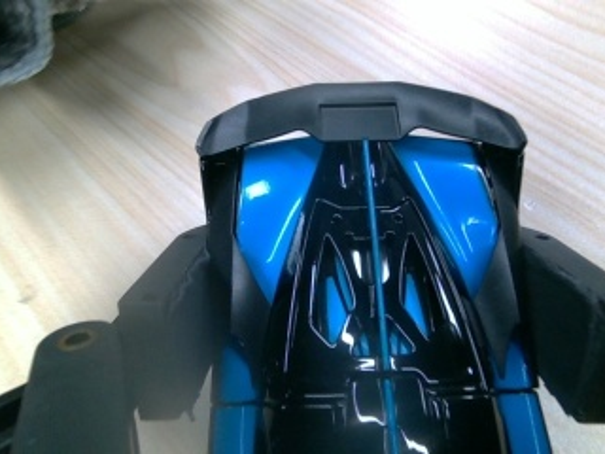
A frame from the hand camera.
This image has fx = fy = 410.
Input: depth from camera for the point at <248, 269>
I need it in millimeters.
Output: 75mm
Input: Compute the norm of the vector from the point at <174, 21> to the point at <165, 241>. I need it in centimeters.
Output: 11.2cm
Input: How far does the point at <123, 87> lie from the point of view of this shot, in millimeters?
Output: 173mm
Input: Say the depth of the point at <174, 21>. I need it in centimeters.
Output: 19.0cm
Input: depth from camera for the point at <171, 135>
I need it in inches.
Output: 6.2in
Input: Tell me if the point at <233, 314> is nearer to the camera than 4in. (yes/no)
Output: Yes
